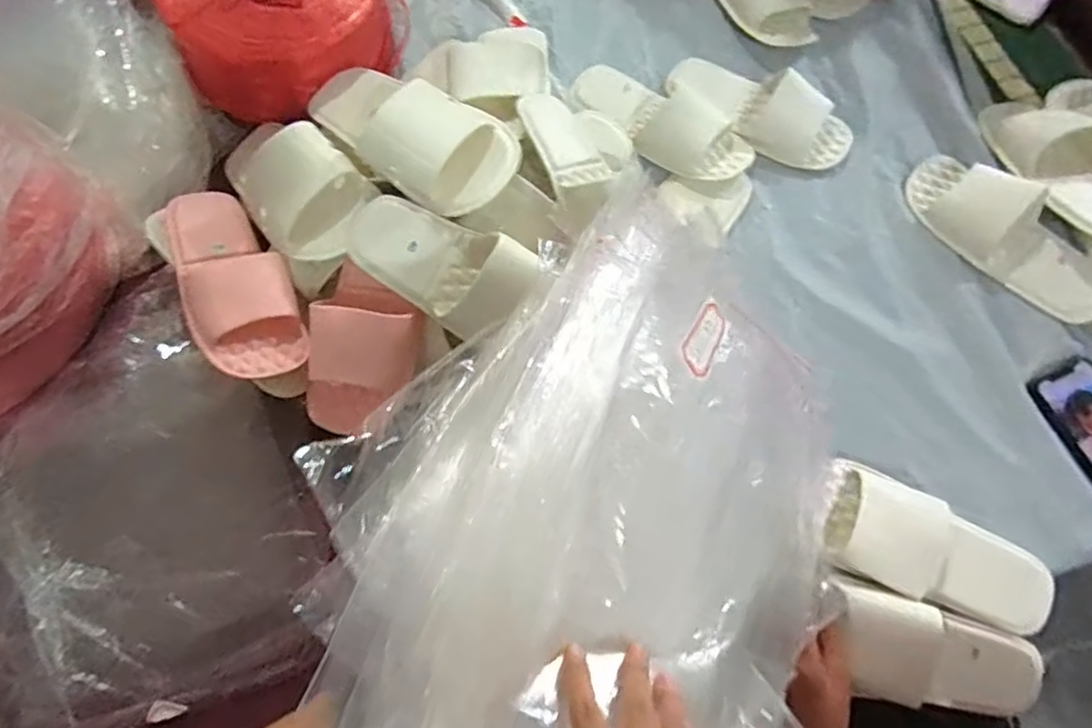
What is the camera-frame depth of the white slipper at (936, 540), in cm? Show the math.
Opposite edges: (828, 510), (1052, 607)
Physical size parallel to the image plane ≈ 23.4 cm
Size in the image = √((1052 − 828)² + (607 − 510)²) = 244 px
Focal length ≈ 640 px
Depth = focal length × physical size ÷ size in the image = 640 × 23.4 ÷ 244 = 61.4 cm
